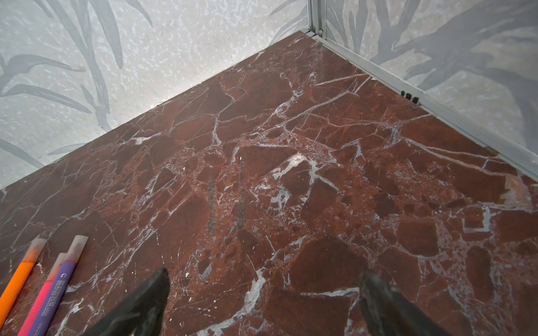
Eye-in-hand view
Which of the pen cap seen at [79, 242] or the purple pen seen at [55, 300] survives longer if the picture is cropped downward from its top?
(A) the purple pen (B) the pen cap
(A)
If the camera pans left, will the orange pen seen at [38, 244] drift toward the middle of the frame?
(A) no (B) yes
(B)
If this image were displayed mirrored, would the pen cap seen at [79, 242] show up on the left or right half?
(A) right (B) left
(A)
Nudging the orange pen seen at [38, 244] sideways with fingers on its left side in the camera's view: away from the gripper or toward the gripper?
(A) away from the gripper (B) toward the gripper
(B)
